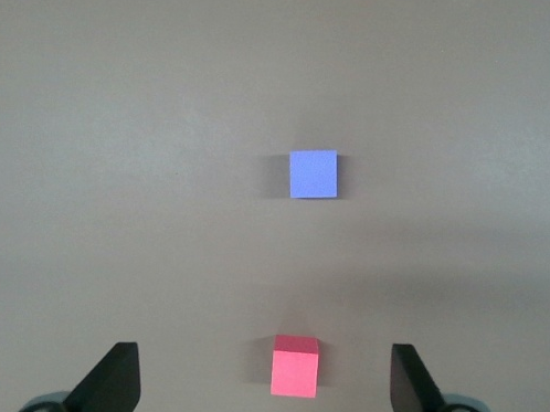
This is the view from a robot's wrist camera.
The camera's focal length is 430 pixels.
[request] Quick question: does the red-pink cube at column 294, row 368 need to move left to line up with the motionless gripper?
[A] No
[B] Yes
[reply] B
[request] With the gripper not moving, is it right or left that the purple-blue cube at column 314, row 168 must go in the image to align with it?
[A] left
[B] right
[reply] A
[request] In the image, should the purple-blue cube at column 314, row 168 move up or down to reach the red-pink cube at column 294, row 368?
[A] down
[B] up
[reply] A
